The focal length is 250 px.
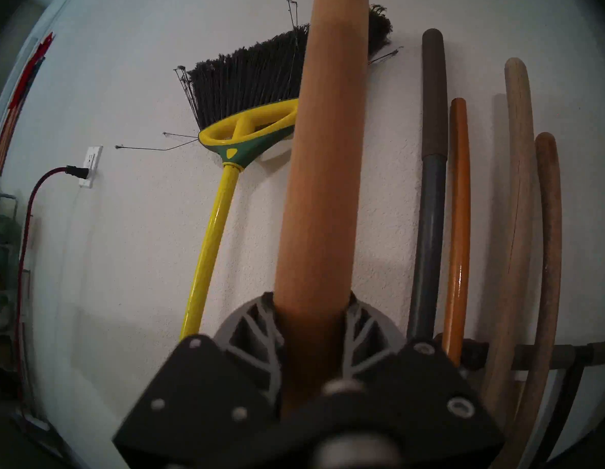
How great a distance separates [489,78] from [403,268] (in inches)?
13.22

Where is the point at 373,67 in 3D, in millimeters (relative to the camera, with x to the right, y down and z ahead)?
(121, -284, 386)

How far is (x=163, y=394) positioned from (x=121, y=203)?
0.606m

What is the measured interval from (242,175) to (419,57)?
36.5 cm

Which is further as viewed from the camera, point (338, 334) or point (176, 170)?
point (176, 170)

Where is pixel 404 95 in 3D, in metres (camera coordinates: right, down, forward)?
(0.162, -0.222, 0.368)

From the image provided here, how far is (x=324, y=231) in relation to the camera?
9.3cm

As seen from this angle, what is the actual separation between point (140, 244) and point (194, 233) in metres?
0.144

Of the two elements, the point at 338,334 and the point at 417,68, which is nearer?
the point at 338,334

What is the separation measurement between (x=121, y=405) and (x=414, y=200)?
0.748m

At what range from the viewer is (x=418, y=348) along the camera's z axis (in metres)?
0.078

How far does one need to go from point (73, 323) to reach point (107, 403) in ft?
0.737

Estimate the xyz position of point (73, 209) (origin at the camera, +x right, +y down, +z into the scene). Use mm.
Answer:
(-625, -65, 588)

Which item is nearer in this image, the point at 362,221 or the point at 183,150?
the point at 362,221

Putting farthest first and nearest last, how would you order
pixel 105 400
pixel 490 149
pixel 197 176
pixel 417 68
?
pixel 105 400 → pixel 197 176 → pixel 417 68 → pixel 490 149

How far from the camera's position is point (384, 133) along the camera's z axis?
37.2cm

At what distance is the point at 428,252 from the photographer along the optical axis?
28.3 centimetres

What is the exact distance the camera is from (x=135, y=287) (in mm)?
488

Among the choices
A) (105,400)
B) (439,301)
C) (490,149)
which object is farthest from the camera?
(105,400)

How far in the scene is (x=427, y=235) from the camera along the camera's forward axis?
11.28 inches

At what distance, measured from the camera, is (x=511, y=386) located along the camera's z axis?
0.917ft

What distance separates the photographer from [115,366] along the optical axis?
0.494 meters

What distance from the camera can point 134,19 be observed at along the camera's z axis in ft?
2.032
